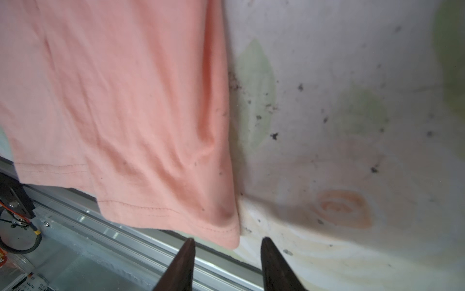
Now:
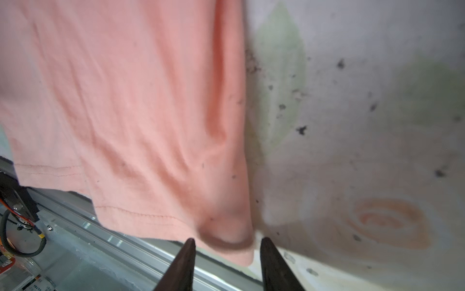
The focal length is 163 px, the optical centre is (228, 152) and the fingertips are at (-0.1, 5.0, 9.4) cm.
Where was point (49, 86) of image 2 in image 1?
[57, 95]
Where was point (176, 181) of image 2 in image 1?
[172, 177]
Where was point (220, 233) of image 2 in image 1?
[210, 222]
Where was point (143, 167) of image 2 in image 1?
[143, 165]
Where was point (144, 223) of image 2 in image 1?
[143, 215]
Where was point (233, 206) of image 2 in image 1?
[221, 198]
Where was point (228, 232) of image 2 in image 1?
[217, 221]
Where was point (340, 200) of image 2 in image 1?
[306, 192]
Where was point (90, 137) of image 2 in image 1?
[95, 139]
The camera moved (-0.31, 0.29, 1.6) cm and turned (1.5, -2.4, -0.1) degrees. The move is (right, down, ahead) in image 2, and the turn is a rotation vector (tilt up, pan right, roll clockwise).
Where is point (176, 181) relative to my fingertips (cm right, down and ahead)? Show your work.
In image 1: (172, 177)
Lens distortion: small
With the camera's turn undone = (172, 177) rotated by (-1.5, 2.4, 0.1) degrees = (179, 181)
Shift in x = 179 - 176 = 3 px, too small to triangulate
Estimated depth ≈ 9.7 cm
Right of the camera = (x - centre x) · depth / focal length = (176 - 228) · 9.7 / 163 = -3.1 cm
Down from the camera = (y - centre y) · depth / focal length = (181 - 152) · 9.7 / 163 = 1.7 cm
From the fingertips = (right, down, depth) - fingertips = (-3.1, 1.7, 9.7) - (-0.1, 5.0, 9.4) = (-3.0, -3.3, 0.3) cm
Between the fingers? no
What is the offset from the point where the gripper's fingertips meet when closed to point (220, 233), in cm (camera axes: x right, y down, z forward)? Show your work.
In image 1: (210, 222)
Lens distortion: small
With the camera's turn undone = (210, 222) rotated by (-1.5, 2.4, 0.1) degrees = (217, 227)
Shift in y = 227 - 233 = -6 px, too small to triangulate
Estimated depth ≈ 10.0 cm
Right of the camera ≈ -0.5 cm
Down from the camera ≈ 4.6 cm
From the fingertips = (right, down, depth) - fingertips = (-0.5, 4.6, 10.0) - (-0.1, 5.0, 9.4) = (-0.4, -0.4, 0.6) cm
Between the fingers? maybe
